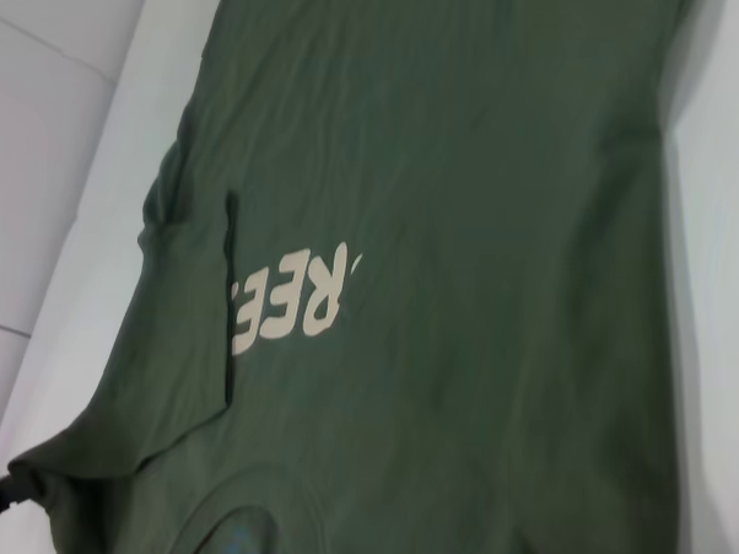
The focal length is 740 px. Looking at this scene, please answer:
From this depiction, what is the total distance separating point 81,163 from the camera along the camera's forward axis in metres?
1.017

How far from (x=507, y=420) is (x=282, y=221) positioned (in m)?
0.245

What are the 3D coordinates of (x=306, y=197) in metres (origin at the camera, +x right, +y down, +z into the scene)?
(-0.038, -0.049, 0.453)

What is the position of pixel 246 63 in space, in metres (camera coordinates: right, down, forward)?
(-0.105, -0.182, 0.638)

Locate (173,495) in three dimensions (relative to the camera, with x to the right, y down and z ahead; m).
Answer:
(-0.116, 0.130, 0.447)

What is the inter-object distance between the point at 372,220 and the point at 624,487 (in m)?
0.198

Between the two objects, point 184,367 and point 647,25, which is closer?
point 647,25

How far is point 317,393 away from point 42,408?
50.0 cm

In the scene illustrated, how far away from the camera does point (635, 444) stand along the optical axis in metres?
0.230

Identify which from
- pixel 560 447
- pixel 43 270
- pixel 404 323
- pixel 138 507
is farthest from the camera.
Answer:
pixel 43 270

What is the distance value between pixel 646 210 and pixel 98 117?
941 millimetres

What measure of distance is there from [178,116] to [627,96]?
1.861 ft

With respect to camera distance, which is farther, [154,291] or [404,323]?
[154,291]

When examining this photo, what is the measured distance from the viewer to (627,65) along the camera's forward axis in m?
0.278

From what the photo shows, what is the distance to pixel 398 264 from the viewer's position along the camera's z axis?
35.0cm

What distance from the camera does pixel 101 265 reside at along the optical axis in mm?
776

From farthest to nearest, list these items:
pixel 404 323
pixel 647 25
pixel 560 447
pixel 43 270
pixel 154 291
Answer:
pixel 43 270 > pixel 154 291 > pixel 404 323 > pixel 647 25 > pixel 560 447

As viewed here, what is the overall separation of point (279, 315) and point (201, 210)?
0.186 meters

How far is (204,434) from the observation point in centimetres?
44.4

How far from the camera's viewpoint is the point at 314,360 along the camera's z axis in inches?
14.90

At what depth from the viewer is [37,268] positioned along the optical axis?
95.5 cm

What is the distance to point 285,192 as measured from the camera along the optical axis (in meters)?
0.479

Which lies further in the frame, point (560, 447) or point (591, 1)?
point (591, 1)
